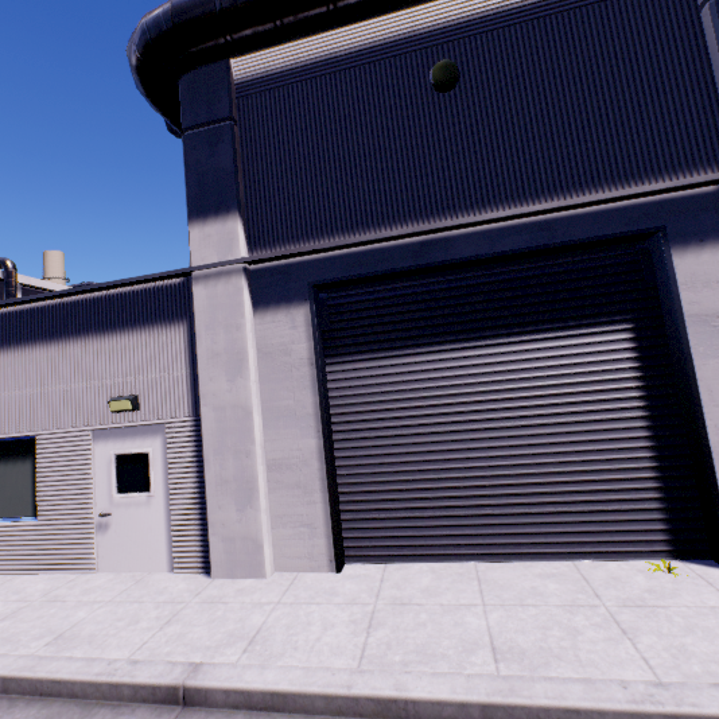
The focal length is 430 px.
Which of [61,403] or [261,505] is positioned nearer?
[261,505]

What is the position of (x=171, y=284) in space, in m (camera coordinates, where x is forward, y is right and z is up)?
(7.28, -3.30, 1.32)

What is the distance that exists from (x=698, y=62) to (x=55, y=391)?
37.3ft

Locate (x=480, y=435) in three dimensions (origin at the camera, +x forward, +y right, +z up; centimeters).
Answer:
(665, 177, -111)

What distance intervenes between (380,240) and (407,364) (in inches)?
77.6

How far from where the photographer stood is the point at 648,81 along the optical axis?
6.14 m

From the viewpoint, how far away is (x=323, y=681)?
421 centimetres

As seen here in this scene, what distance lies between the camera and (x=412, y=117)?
6.67m

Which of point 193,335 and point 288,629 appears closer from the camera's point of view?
point 288,629

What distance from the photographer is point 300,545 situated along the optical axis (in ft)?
22.1

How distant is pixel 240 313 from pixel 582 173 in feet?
18.0

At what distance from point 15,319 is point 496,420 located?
29.0 ft

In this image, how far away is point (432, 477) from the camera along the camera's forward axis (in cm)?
674

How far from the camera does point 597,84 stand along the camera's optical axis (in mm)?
6246

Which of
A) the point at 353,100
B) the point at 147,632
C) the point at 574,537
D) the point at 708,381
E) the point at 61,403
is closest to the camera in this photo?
the point at 147,632

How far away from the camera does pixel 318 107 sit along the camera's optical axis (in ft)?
22.8

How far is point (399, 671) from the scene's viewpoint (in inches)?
169

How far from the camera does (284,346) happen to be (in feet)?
22.6

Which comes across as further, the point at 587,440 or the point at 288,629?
the point at 587,440

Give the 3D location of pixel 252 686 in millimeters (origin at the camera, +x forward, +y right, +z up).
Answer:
(4231, -1032, -3083)

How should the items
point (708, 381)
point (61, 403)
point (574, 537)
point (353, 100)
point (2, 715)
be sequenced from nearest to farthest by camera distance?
point (2, 715)
point (708, 381)
point (574, 537)
point (353, 100)
point (61, 403)

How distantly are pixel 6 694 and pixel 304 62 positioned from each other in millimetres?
9464

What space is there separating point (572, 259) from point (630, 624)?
4.59 meters
